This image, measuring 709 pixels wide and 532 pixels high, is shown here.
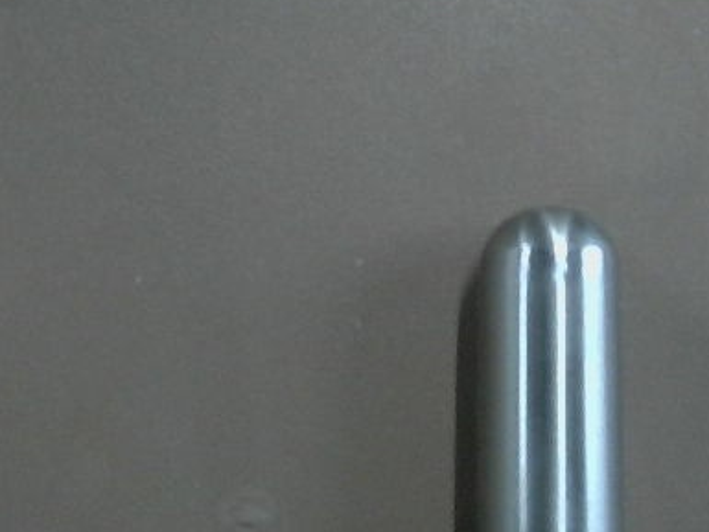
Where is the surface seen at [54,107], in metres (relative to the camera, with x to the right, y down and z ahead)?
(-0.055, -0.029, 0.160)

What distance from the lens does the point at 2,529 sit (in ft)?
0.525

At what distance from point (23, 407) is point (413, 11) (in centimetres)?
10.2

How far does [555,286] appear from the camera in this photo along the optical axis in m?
0.139

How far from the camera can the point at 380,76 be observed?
16.0 centimetres

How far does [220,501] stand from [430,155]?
0.244ft

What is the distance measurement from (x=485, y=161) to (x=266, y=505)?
7.5cm

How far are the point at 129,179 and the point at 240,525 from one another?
66 mm

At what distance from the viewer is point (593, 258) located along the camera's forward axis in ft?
0.465

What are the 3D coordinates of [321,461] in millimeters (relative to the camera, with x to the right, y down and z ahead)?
(-6, 36, 159)

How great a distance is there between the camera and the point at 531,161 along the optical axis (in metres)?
0.159

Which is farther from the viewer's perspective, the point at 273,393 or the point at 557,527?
the point at 273,393

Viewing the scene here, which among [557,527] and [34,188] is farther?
[34,188]

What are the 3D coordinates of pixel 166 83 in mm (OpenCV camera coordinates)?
(-35, -34, 160)

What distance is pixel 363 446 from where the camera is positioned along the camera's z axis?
6.25 inches

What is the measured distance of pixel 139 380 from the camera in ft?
0.524

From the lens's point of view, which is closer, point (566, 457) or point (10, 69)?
point (566, 457)

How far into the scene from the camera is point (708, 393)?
159 mm

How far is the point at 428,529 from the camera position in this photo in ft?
0.520

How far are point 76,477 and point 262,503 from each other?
0.034 metres

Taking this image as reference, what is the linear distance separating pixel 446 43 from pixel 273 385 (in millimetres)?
72
